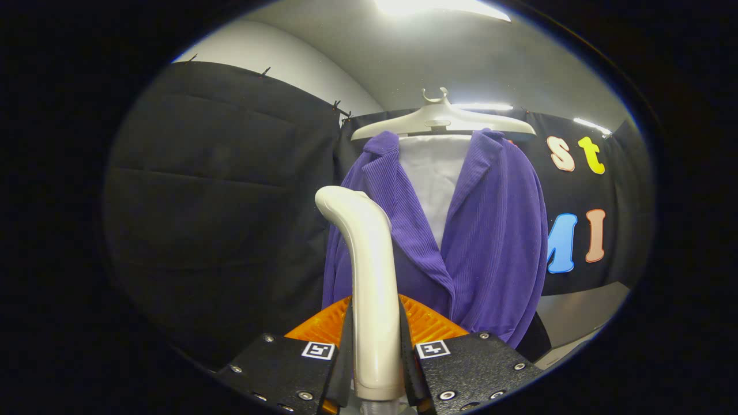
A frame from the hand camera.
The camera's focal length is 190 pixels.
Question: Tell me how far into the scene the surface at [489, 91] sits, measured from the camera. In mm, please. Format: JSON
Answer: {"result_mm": 1755}

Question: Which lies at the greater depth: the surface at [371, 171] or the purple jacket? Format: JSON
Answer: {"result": "surface at [371, 171]"}

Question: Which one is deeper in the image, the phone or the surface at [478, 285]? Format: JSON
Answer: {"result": null}

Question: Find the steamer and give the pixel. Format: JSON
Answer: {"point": [371, 288]}

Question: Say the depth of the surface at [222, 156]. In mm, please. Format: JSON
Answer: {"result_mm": 476}

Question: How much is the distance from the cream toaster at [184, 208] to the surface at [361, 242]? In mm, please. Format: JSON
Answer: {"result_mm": null}

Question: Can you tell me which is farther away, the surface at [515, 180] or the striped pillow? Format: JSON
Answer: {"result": null}

